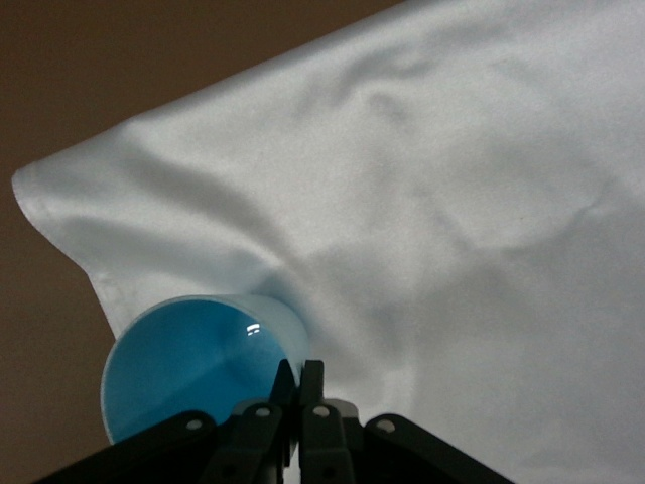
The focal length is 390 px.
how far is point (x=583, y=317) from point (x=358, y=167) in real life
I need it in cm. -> They're about 14.9 centimeters apart.
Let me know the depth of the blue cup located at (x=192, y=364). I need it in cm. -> The blue cup located at (x=192, y=364) sits about 19.9 centimeters away.
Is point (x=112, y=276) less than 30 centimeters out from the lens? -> yep
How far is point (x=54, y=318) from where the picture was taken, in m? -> The depth is 0.241 meters.
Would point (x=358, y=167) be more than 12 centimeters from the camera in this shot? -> yep
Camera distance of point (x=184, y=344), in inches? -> Depth: 7.6 inches.
